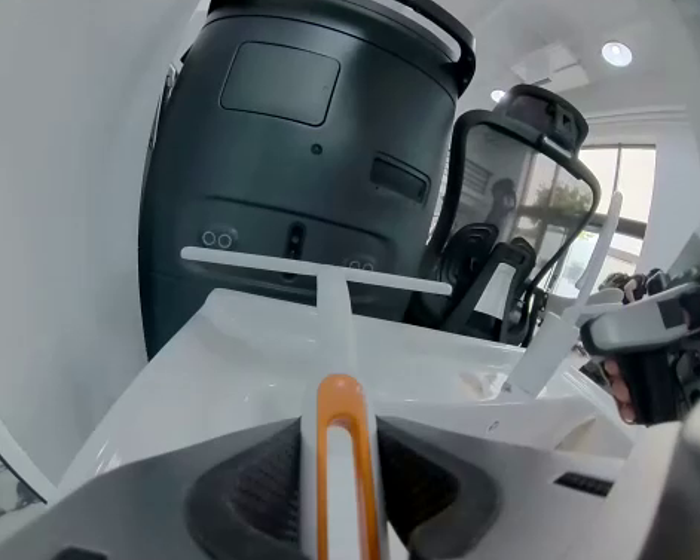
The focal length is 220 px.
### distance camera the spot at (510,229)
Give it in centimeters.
58.5 centimetres or so.

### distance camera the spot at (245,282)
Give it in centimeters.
32.9 centimetres or so.

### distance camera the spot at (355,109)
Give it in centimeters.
30.3 centimetres or so.

